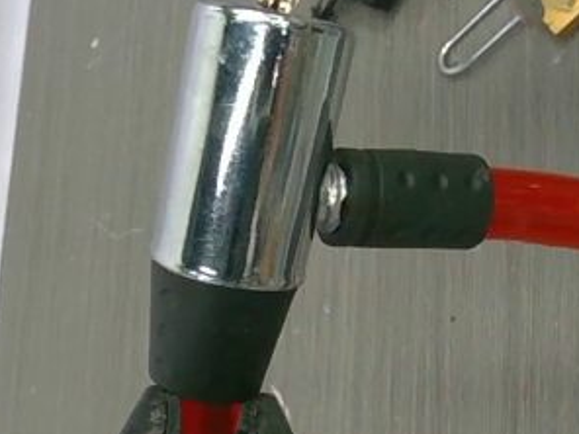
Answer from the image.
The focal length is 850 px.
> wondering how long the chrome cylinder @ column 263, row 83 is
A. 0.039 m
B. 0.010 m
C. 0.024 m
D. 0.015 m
A
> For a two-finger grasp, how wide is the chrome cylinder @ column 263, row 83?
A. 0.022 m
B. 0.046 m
A
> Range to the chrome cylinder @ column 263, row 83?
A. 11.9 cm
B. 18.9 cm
A
